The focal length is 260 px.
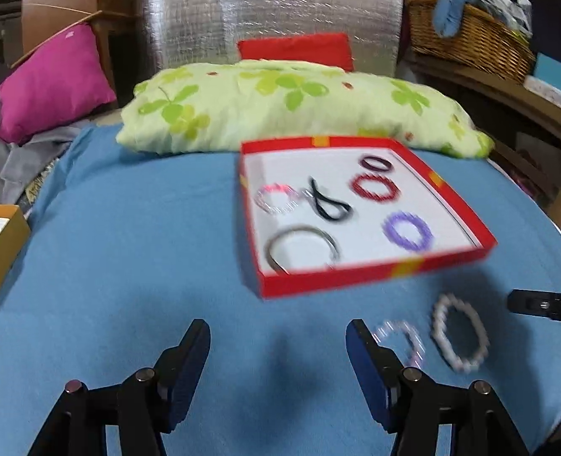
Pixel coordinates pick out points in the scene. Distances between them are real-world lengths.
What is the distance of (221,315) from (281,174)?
0.216 m

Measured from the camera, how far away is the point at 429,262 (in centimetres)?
20.5

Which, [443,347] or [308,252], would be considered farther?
[308,252]

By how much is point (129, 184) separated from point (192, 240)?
0.655 ft

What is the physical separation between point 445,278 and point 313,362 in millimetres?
157

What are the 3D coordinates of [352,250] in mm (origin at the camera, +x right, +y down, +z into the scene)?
(69, 20, 238)

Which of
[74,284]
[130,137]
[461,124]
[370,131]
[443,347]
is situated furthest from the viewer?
[461,124]

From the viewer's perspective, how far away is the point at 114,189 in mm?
350

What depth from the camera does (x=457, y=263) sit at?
0.220 meters

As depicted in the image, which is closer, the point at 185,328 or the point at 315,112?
the point at 185,328

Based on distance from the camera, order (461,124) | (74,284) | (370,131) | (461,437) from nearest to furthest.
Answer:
(461,437) → (74,284) → (370,131) → (461,124)

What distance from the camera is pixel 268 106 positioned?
0.387 m

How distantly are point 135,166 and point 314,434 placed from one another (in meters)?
0.474

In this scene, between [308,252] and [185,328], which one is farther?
[308,252]

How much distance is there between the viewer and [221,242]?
251 millimetres

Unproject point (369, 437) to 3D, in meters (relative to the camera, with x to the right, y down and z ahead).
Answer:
(0.059, 0.133, 0.118)

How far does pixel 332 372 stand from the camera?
15.5 centimetres

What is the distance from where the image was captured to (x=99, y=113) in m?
0.571

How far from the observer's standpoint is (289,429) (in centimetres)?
12.6

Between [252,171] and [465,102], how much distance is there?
1076 mm

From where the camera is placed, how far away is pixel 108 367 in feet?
0.482

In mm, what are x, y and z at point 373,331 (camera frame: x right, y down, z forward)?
(71, 77, 176)

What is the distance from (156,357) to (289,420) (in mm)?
107
